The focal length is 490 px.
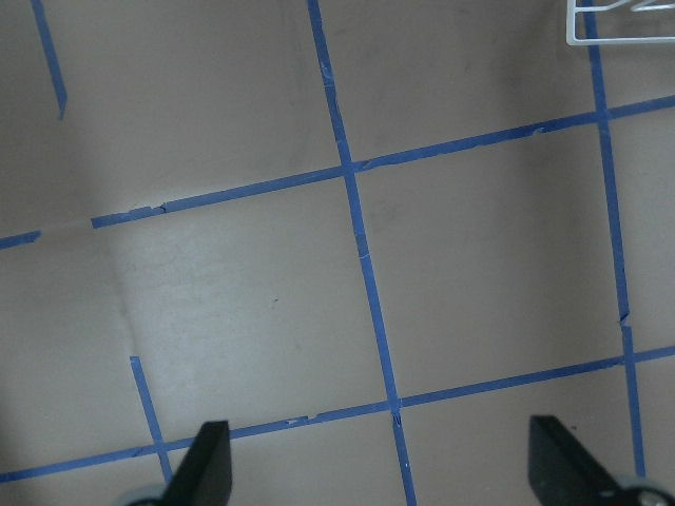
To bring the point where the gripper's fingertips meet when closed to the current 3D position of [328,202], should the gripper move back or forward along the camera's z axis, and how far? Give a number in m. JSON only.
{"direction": "forward", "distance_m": 0.305}

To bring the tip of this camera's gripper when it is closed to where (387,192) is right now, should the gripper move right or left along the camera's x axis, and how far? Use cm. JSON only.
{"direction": "right", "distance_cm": 3.3}

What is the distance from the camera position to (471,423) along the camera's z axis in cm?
50.1

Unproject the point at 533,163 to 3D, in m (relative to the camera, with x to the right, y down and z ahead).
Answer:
(0.180, -0.083, 0.457)

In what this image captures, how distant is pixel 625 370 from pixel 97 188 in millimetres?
547

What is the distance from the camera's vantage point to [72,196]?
46.5 cm

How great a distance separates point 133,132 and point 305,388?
0.30m

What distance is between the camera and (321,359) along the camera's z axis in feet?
1.61

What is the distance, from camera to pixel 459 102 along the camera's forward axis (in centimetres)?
44.8

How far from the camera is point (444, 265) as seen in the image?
1.554ft

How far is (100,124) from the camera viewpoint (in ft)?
1.49

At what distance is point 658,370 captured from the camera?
0.49 meters

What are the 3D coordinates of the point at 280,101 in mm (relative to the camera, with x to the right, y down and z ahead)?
(-55, -139, 450)

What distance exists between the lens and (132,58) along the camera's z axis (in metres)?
0.44

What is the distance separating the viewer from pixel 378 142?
0.46 meters

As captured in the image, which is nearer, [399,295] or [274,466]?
[399,295]

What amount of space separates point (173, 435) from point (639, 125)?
0.55 m

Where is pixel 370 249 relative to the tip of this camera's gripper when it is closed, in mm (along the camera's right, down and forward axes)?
(18, -61, 312)

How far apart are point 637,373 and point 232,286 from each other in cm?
41.3

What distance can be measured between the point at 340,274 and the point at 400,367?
0.11m

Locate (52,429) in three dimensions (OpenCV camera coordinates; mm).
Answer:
(-298, 183, 506)

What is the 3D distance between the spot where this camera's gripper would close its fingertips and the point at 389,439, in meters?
0.37

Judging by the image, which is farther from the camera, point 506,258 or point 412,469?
point 412,469

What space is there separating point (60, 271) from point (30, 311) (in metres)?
0.05
